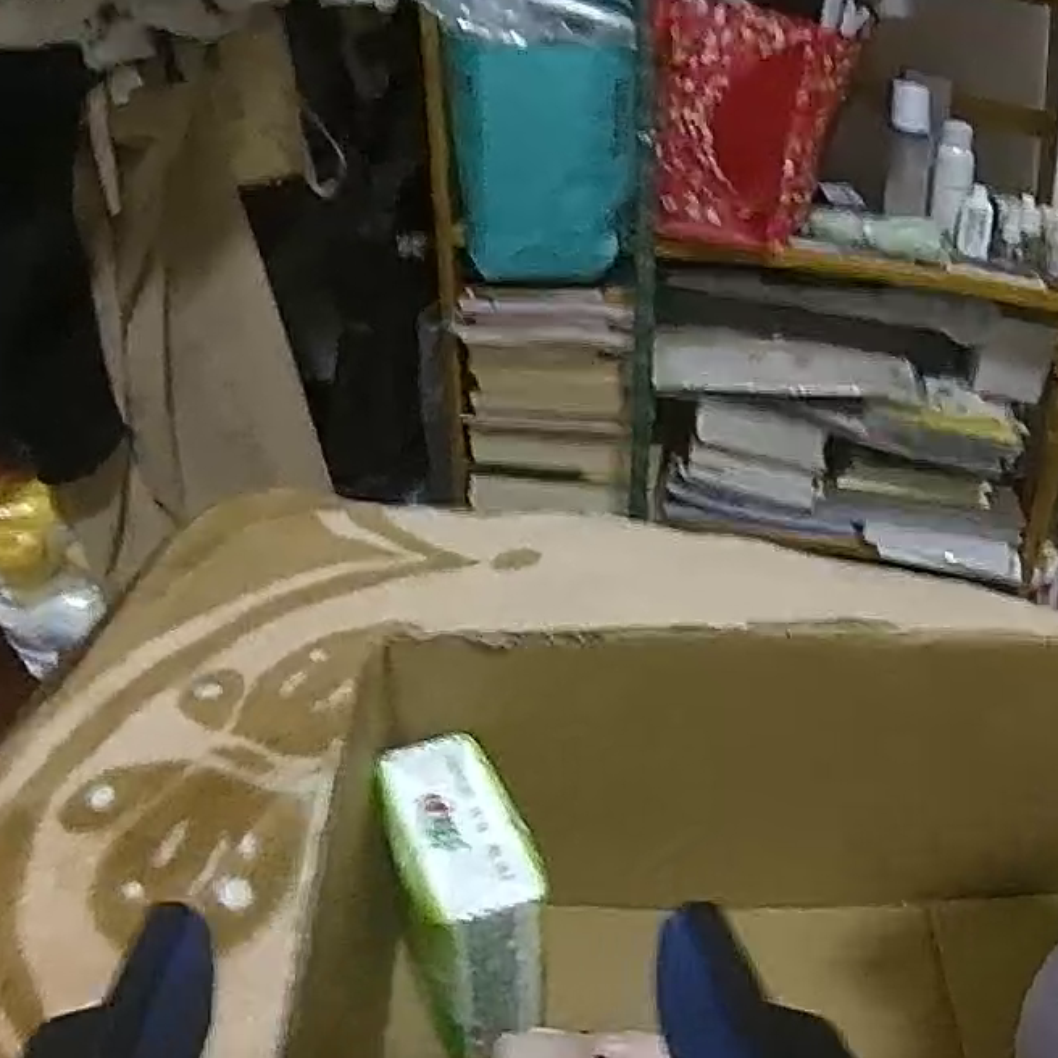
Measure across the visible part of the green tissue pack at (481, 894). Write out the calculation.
Actual size ≈ 3.2 cm
Opposite edges: (404, 912), (547, 880)
Size in pixels = √((547 − 404)² + (912 − 880)²) = 147 px
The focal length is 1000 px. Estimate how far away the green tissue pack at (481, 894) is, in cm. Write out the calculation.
Distance = focal length × actual size ÷ size in pixels = 1000 × 3.2 ÷ 147 = 21.8 cm
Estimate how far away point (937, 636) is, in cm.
21.9
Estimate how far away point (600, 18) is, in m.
0.748
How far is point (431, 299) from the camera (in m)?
1.029
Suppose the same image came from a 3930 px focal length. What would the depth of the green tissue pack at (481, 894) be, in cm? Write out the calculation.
Distance = focal length × actual size ÷ size in pixels = 3930 × 3.2 ÷ 147 = 85.6 cm
